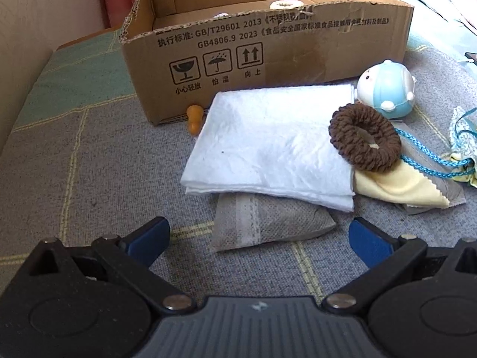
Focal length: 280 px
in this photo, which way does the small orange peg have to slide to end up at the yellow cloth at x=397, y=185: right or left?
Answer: Right.
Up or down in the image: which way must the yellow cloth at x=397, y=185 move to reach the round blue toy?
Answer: Up.
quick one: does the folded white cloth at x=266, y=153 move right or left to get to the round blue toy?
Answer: Right.
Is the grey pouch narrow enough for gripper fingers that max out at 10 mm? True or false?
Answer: False.
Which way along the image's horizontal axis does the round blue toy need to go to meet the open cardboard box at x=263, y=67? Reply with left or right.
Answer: Left.
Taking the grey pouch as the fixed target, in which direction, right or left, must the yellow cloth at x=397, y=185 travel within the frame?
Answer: Left.
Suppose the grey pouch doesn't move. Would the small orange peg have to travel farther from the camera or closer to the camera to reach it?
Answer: Closer.
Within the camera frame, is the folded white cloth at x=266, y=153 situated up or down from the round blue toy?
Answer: Down.
